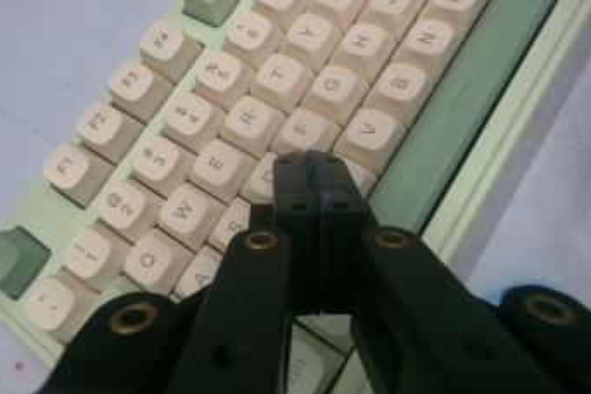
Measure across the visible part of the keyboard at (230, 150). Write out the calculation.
Real span: about 19.9 cm
Opposite edges: (9, 210), (556, 64)
Span in the image = sqrt((556 - 9)^2 + (210 - 64)^2) = 566 px
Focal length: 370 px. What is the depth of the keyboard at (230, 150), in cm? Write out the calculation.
Distance from the camera = focal length * real span / span in the image = 370 * 19.9 / 566 = 13.0 cm
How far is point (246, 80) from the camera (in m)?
0.133
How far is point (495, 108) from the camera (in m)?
0.119
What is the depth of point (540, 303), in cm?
6.2
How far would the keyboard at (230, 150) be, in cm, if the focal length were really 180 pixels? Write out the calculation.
Distance from the camera = focal length * real span / span in the image = 180 * 19.9 / 566 = 6.3 cm
